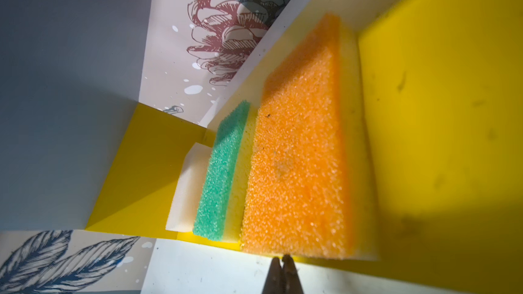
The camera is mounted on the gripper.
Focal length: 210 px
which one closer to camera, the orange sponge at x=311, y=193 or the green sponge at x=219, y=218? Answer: the orange sponge
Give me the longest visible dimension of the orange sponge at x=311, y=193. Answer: roughly 11.4 cm
